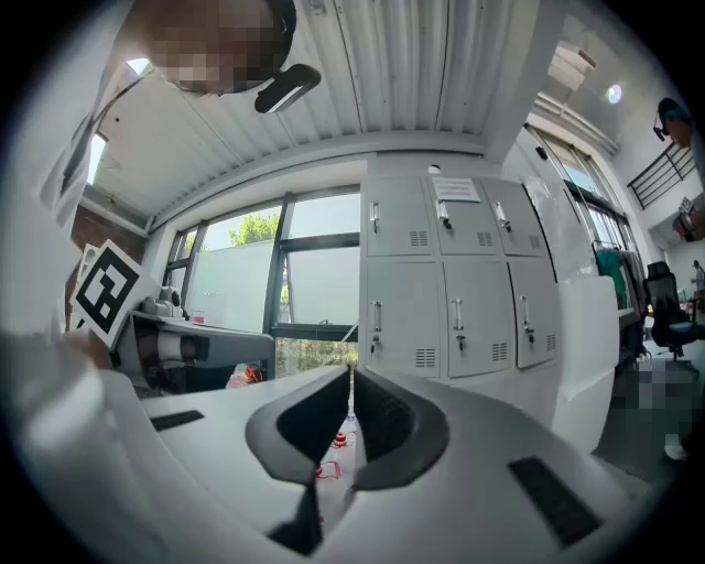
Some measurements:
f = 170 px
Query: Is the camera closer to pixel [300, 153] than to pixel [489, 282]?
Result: no
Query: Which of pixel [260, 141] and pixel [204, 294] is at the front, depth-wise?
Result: It's pixel [204, 294].
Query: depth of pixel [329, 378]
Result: Approximately 0.3 ft.
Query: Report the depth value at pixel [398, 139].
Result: Estimated at 4.1 ft.
